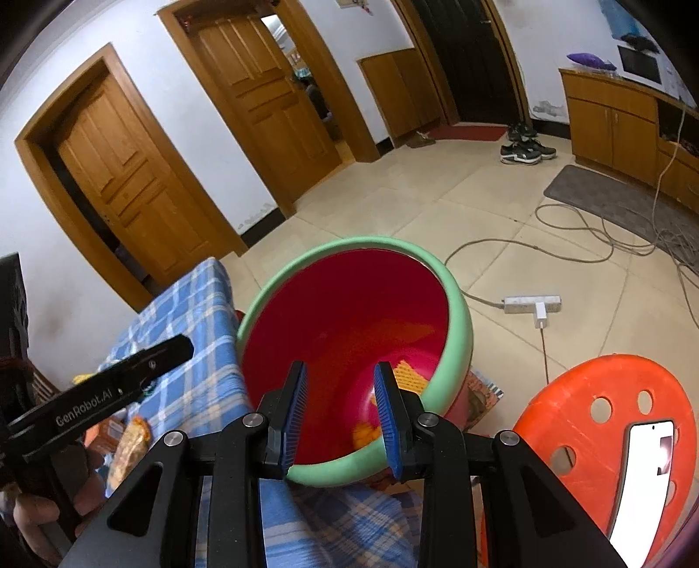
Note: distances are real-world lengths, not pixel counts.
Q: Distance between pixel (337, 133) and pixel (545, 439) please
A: 320.0 cm or so.
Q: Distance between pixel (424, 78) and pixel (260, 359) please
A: 276.1 cm or so.
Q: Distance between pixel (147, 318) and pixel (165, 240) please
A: 181.2 cm or so.
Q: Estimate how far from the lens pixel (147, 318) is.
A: Pixel (147, 318) sits about 41.0 cm away.
